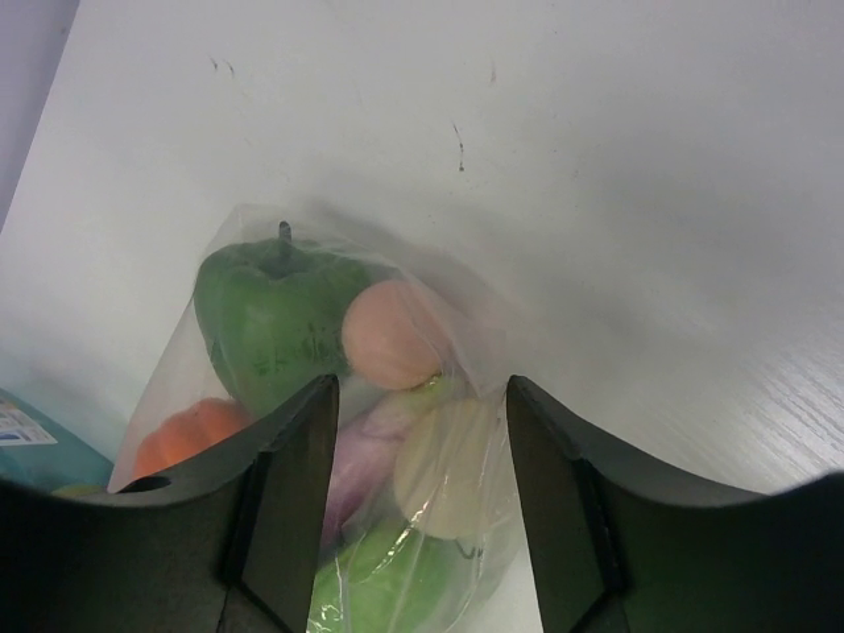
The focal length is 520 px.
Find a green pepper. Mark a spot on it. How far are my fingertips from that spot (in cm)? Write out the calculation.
Where the fingertips would meet: at (421, 389), depth ≈ 14.9 cm
Green pepper: at (273, 297), depth ≈ 22.3 cm
Forward = object depth − fingertip depth = 22.3 − 14.9 = 7.4 cm
Right of the fingertips ≈ -6.5 cm
Down from the fingertips ≈ -3.0 cm
Total distance = √(forward² + right² + down²) = √(7.4² + (-6.5)² + (-3.0)²) = 10.3 cm
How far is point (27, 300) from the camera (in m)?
0.48
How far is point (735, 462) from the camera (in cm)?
18.5
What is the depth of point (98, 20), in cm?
41.8
